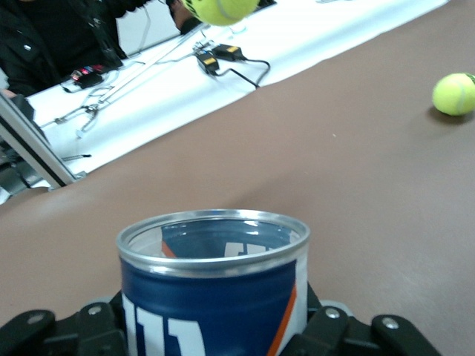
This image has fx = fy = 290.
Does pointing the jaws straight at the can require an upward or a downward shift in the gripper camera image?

Up

